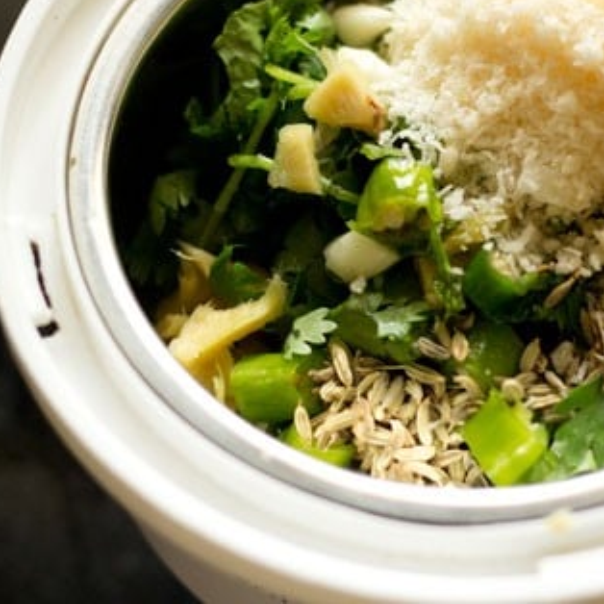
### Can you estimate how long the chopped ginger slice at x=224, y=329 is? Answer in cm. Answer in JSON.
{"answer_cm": 1.7}

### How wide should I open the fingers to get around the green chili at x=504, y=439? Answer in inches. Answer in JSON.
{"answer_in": 0.4}

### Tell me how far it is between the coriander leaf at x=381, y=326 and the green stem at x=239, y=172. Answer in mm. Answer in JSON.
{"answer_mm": 31}

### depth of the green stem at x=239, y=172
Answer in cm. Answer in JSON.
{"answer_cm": 26.2}

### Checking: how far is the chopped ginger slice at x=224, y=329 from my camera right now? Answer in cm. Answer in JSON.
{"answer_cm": 25.1}

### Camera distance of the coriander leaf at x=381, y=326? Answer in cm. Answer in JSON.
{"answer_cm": 24.9}

